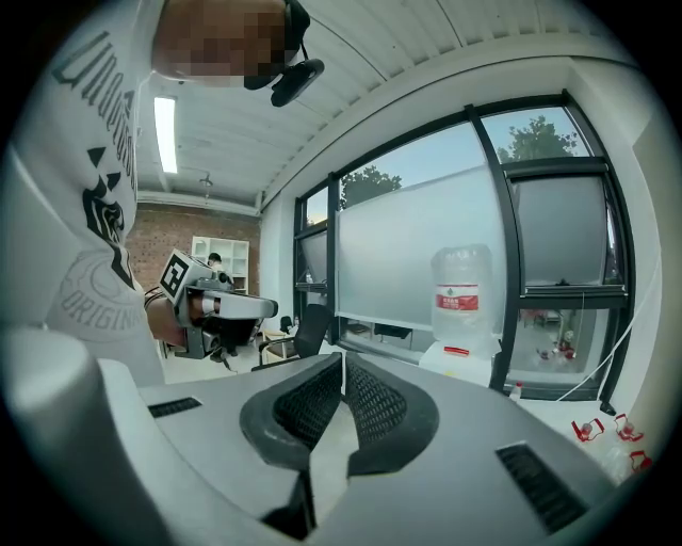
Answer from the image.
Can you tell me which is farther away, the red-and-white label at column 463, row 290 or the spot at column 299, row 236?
spot at column 299, row 236

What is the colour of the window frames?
Black or dark grey

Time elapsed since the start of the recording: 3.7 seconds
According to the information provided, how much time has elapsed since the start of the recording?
3.7 seconds

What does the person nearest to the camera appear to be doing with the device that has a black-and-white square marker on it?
Holding it

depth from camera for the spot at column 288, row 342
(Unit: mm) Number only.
1464

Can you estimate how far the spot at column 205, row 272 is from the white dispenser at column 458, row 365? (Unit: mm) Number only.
847

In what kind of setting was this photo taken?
An indoor room with large windows

